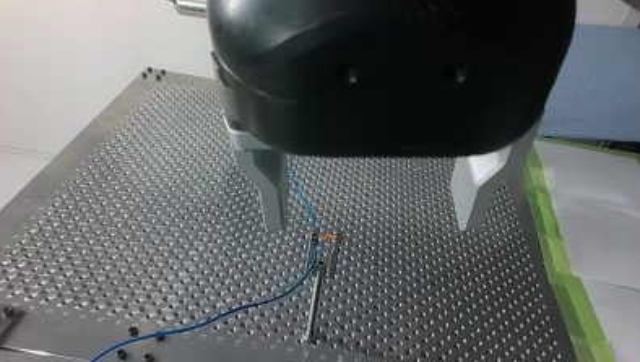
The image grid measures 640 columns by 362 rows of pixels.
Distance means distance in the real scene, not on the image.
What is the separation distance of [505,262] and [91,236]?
0.593 meters

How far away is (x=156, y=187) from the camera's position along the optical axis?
2.565 ft

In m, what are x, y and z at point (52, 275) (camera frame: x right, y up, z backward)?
(-0.330, -0.117, -0.619)

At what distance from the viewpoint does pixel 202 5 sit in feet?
2.385

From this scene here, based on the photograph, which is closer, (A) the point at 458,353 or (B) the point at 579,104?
(A) the point at 458,353

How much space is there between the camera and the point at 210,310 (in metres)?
0.601

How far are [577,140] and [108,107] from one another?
993mm

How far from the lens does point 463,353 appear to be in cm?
58.9

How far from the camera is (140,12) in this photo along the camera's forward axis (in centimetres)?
154.5

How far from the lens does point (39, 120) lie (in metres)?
1.834

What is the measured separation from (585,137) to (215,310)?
899 mm

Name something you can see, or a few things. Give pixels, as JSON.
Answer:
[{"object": "clip", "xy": [327, 239]}]

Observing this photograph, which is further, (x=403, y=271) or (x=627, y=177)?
(x=627, y=177)

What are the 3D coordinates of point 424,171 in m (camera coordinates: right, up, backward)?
(0.194, 0.018, -0.909)

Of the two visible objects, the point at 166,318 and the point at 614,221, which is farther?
the point at 614,221

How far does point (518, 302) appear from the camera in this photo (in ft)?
2.192

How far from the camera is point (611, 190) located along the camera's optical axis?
3.067ft

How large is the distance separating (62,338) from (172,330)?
0.379 feet
